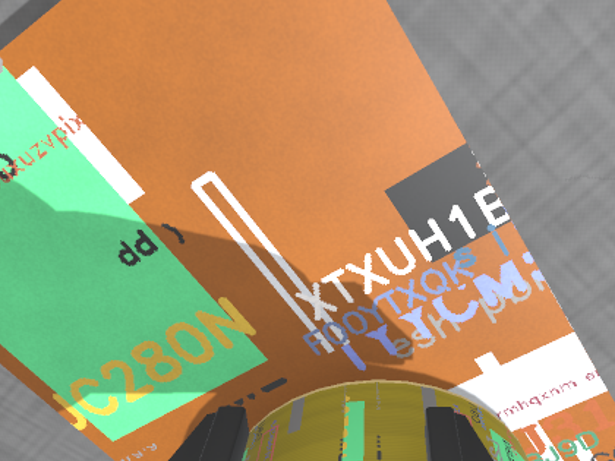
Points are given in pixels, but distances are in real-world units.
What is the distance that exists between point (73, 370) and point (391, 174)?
97 millimetres

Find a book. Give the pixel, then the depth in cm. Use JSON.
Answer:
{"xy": [240, 207], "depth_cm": 11.8}

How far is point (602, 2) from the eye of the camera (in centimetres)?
11.6

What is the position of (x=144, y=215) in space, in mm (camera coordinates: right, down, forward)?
(-36, -3, 122)

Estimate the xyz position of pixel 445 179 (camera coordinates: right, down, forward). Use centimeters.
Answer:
(2.9, -1.1, 11.0)

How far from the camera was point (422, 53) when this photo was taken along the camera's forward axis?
0.412ft

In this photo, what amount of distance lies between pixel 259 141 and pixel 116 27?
33mm

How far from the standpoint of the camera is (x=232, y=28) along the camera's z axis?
10.2cm

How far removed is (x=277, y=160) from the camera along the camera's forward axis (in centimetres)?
11.3

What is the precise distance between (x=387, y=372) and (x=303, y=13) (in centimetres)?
8.7

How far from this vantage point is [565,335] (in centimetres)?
12.4

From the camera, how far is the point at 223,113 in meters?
0.110

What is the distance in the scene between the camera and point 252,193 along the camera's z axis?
0.117m

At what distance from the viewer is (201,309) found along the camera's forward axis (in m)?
0.132
